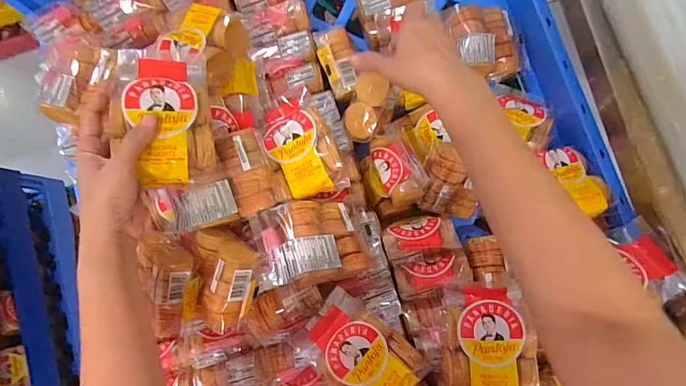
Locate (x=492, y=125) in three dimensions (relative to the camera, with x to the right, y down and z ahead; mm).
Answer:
(118, -53, 345)

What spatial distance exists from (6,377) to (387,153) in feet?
2.96

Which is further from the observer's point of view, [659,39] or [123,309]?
[659,39]

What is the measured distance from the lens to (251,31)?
1.741ft

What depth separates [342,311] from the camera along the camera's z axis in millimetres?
443

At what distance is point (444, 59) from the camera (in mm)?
377

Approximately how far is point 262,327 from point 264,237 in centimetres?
10.1

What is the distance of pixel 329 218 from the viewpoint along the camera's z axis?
45.9 centimetres

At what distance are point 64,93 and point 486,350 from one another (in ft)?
1.69

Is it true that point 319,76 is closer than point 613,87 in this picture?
No

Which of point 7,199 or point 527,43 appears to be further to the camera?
point 7,199

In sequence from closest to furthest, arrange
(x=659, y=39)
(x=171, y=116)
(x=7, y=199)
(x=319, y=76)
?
(x=171, y=116)
(x=659, y=39)
(x=319, y=76)
(x=7, y=199)

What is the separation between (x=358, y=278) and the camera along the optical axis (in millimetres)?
479

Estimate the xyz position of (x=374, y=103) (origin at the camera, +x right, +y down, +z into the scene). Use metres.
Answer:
(0.034, -0.103, 0.487)

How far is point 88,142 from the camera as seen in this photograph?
35.7cm

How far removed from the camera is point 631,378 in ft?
0.87

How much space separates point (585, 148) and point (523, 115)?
0.259ft

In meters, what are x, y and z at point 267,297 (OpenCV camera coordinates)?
(-0.083, 0.115, 0.445)

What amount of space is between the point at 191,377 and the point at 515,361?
0.36m

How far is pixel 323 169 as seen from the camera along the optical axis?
1.480 feet

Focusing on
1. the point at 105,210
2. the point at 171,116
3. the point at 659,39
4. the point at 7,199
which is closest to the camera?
the point at 105,210

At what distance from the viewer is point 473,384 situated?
410mm

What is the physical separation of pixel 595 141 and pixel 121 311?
0.53 meters
